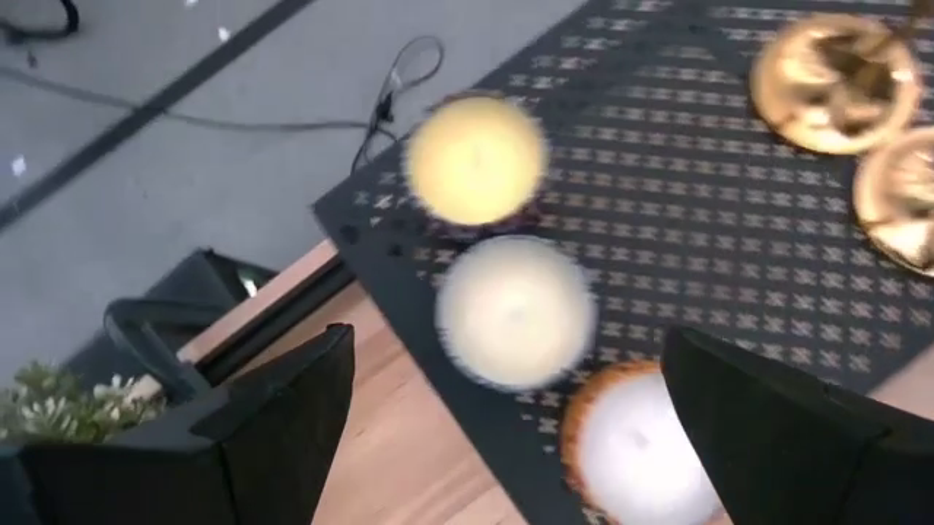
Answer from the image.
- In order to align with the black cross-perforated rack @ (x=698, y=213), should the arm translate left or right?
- Should be right.
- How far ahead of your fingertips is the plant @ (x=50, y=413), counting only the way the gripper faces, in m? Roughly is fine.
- About 0.08 m.
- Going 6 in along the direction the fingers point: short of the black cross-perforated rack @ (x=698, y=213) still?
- no
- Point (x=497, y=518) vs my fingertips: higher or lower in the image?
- In the image, point (x=497, y=518) appears lower than the fingertips.
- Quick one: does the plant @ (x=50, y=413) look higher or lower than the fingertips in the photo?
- The plant @ (x=50, y=413) is lower in the photo.
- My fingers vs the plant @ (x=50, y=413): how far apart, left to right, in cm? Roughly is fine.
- It's 21 cm to the left.
